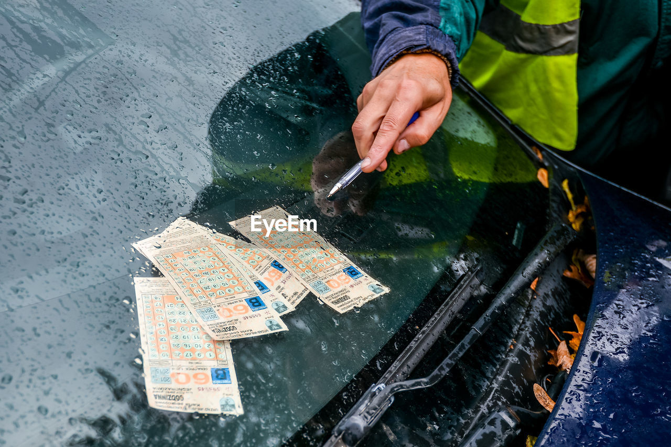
Q1. the spot at pixel 140,323 vs the parking ticket at pixel 314,263, which is further away
A: the spot at pixel 140,323
B: the parking ticket at pixel 314,263
A1. B

Q2. Do you think the ballpoint pen at pixel 357,169 or the spot at pixel 591,158 is closer to the camera?
A: the spot at pixel 591,158
B: the ballpoint pen at pixel 357,169
A2. B

Q3. what is distance of the blue jacket cuff at pixel 414,45 to the camera
A: 126 centimeters
B: 71 centimeters
A3. B

Q4. How far into the scene is the spot at pixel 213,51, counting from the camera?
A: 66 centimeters
B: 111 centimeters
C: 39 centimeters
A4. A

Q5. What distance separates the spot at pixel 182,22 from the camera?
A: 34 centimeters
B: 130 centimeters
C: 66 centimeters
A5. C

Q6. What is the Euclidean distance between the blue jacket cuff at pixel 414,45 and the ballpoint pen at pixel 357,169?
A: 20 centimeters
B: 12 centimeters
A6. A

